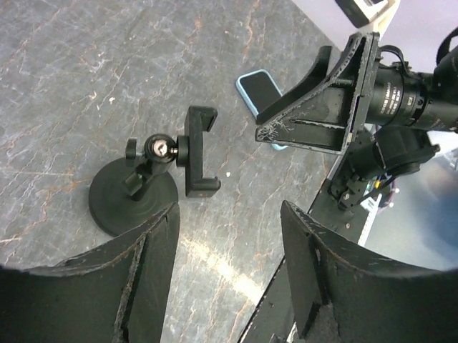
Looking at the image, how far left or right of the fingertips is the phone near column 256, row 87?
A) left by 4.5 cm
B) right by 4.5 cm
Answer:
B) right by 4.5 cm
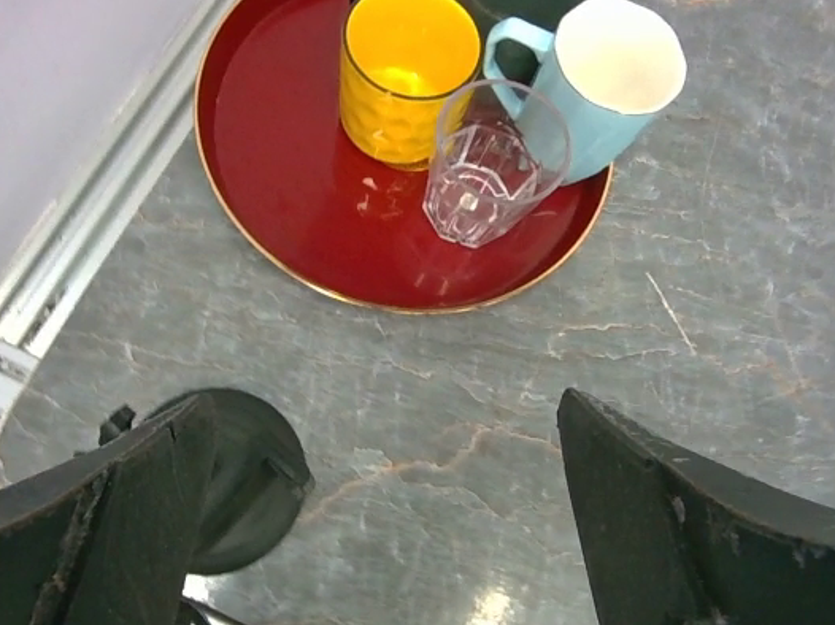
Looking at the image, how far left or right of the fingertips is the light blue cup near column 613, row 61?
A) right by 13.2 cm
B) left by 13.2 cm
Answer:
A) right by 13.2 cm
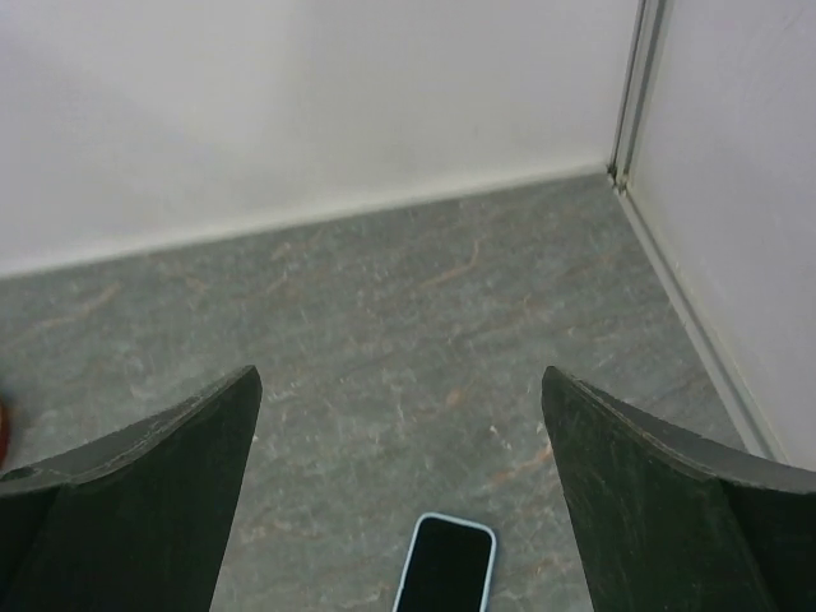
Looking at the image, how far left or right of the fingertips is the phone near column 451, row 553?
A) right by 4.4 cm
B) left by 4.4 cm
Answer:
A) right by 4.4 cm
